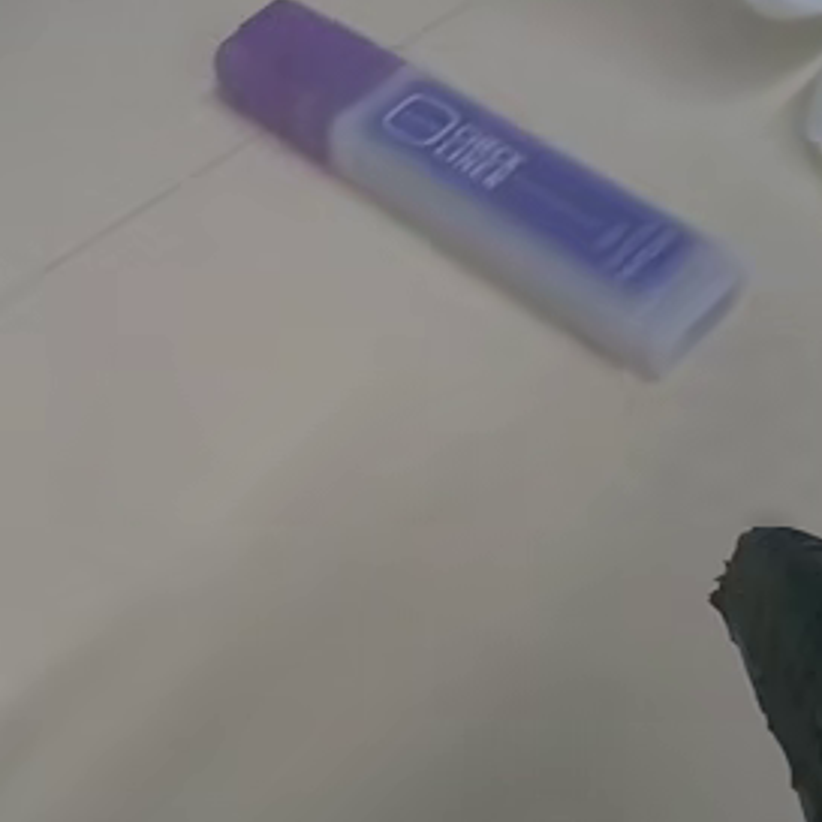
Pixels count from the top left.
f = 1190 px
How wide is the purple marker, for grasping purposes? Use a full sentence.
The width of the purple marker is 26 mm.
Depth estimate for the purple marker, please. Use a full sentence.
The estimated depth of the purple marker from the camera is 220 mm.
